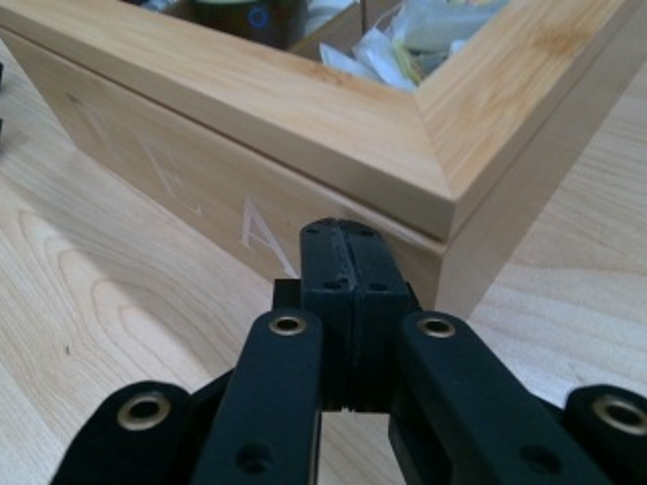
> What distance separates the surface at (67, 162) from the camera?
24.3cm
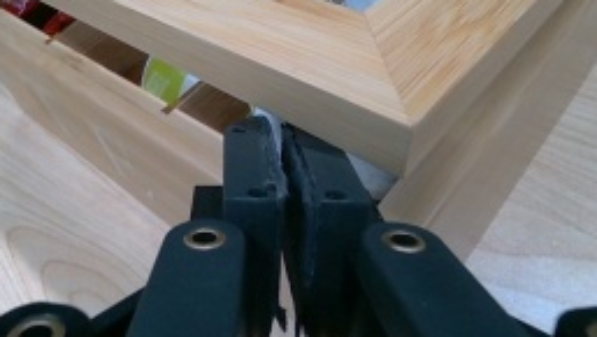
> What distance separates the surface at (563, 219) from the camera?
19.6cm
